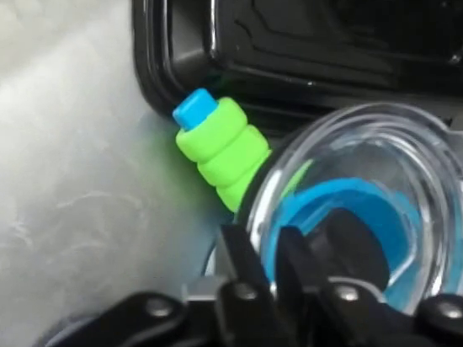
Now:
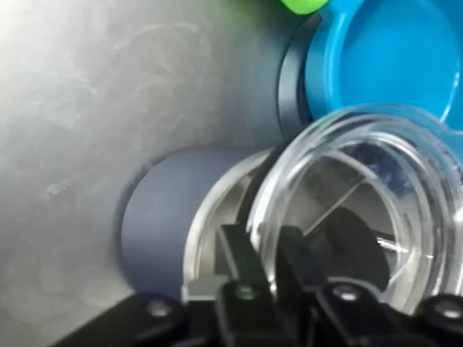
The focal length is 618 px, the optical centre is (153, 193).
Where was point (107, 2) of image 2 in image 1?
[60, 164]
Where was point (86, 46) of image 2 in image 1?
[31, 200]
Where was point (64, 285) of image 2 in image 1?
out of view
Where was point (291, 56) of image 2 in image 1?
hidden
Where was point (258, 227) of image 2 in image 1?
moved
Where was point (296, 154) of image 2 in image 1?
moved
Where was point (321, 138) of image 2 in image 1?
moved
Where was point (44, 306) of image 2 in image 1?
out of view
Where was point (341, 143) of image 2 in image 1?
moved
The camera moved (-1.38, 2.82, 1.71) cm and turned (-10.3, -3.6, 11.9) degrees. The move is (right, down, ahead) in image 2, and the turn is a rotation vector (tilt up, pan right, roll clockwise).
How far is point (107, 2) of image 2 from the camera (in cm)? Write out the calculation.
Same point in image 1: (60, 164)
Lens distortion: small
Without the rotation = (60, 164) rotated by (10.3, 3.6, -11.9) degrees = (82, 68)
Parallax in y = 68 − 2 = 66 px
Pixels from centre = 68 − 193 = -125 px
Depth = (focal length × move down − pixels from centre × move ahead) / parallax = (618 × 2.82 − (-125) × 1.71) / 66 = (1742.76 − (-213.75)) / 66 = 1956.51 / 66 = 29.6 cm
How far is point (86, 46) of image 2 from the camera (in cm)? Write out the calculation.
Same point in image 1: (31, 200)
Lens distortion: small
Without the rotation = (31, 200) rotated by (10.3, 3.6, -11.9) degrees = (62, 110)
Parallax in y = 110 − 46 = 64 px
Pixels from centre = 110 − 193 = -83 px
Depth = (focal length × move down − pixels from centre × move ahead) / parallax = (618 × 2.82 − (-83) × 1.71) / 64 = (1742.76 − (-141.93)) / 64 = 1884.69 / 64 = 29.4 cm
